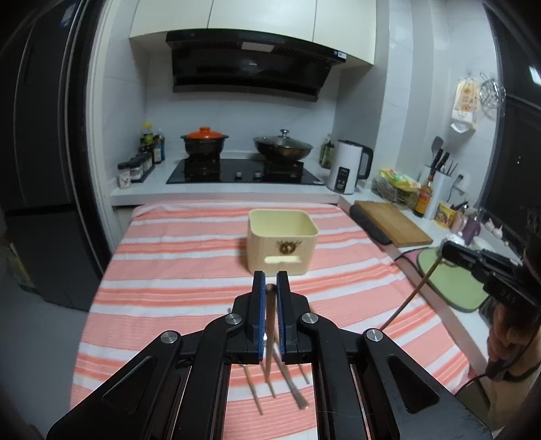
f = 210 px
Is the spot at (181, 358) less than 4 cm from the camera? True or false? false
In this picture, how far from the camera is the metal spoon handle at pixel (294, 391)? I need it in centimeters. 26.9
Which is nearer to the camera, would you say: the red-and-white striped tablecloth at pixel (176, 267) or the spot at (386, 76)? red-and-white striped tablecloth at pixel (176, 267)
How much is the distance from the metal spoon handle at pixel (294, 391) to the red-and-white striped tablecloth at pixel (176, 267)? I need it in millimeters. 401
